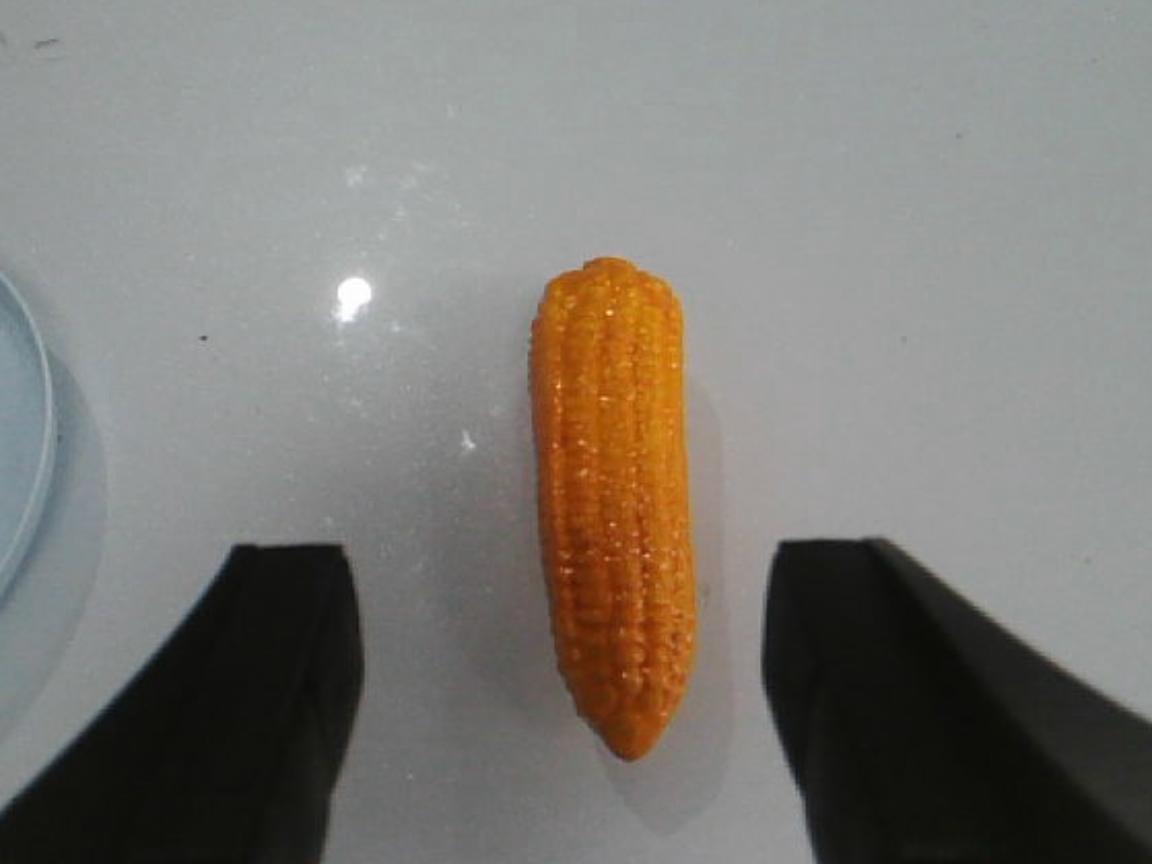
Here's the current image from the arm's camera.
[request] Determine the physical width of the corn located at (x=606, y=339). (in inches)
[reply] Maybe 1.5 in.
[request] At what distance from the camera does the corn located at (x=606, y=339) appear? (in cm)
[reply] 28.6 cm or so.
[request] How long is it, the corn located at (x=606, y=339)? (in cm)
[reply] About 13.8 cm, I think.
